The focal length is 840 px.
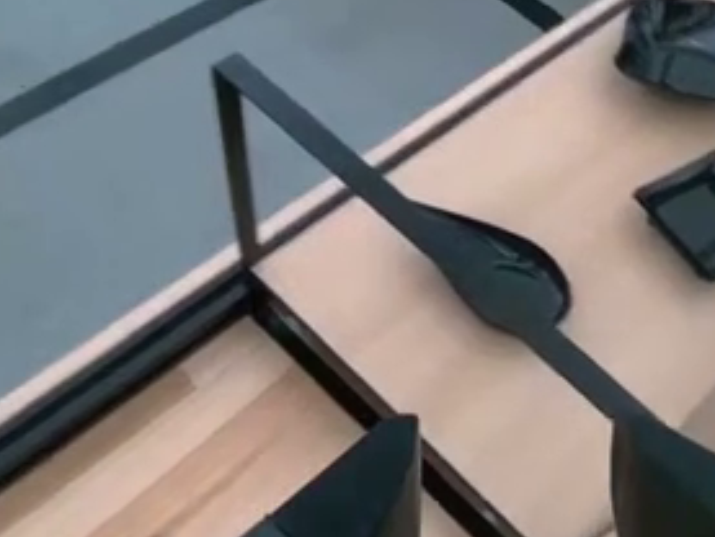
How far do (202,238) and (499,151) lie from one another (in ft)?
3.54

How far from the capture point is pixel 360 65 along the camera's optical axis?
68.10 inches

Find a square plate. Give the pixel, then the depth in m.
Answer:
[713, 210], 0.421 m

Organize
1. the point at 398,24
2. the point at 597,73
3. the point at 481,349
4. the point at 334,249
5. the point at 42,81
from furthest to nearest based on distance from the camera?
the point at 398,24, the point at 42,81, the point at 597,73, the point at 334,249, the point at 481,349

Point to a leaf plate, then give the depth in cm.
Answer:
(693, 40), 45.7 cm

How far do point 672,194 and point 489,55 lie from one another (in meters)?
1.41

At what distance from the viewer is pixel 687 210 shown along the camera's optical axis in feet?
1.38

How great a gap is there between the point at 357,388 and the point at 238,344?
0.07 meters

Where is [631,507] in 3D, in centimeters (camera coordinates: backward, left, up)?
(-9.2, -3.2, -2.8)

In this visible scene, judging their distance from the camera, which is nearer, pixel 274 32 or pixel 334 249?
pixel 334 249

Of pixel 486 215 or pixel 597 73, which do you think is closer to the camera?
pixel 486 215

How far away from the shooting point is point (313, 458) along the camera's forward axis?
1.326ft

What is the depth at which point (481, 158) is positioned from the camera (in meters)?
0.45

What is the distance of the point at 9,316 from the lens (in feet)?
4.54

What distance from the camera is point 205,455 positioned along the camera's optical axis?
404mm

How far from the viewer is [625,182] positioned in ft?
1.46

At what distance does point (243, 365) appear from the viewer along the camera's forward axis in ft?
1.41

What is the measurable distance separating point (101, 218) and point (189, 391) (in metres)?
1.14

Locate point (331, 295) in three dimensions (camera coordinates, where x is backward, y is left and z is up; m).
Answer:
(-0.402, 0.011, -0.013)
